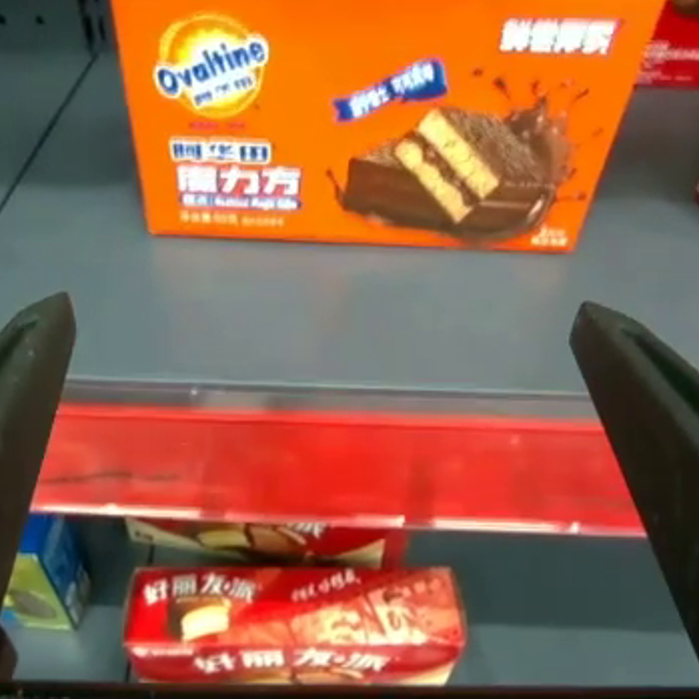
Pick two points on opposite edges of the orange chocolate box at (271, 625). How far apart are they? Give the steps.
Real size ≈ 25.9 cm
Edge pixels: (127, 625), (463, 625)
Size in pixels = 463 - 127 = 336 px
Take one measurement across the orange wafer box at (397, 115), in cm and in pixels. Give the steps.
Real size ≈ 18.4 cm
Edge pixels: (131, 115), (621, 115)
Size in pixels = 621 - 131 = 490 px
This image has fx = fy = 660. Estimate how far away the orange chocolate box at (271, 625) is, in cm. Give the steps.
Distance = focal length · real size / size in pixels = 660 · 25.9 / 336 = 50.9 cm
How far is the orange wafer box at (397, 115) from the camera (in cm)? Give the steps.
Distance = focal length · real size / size in pixels = 660 · 18.4 / 490 = 24.8 cm
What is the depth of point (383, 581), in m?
0.524
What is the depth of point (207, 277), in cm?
27.0
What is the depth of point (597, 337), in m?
0.116
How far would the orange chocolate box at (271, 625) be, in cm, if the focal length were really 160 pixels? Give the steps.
Distance = focal length · real size / size in pixels = 160 · 25.9 / 336 = 12.3 cm
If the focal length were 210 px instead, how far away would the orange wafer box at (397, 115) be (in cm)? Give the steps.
Distance = focal length · real size / size in pixels = 210 · 18.4 / 490 = 7.9 cm
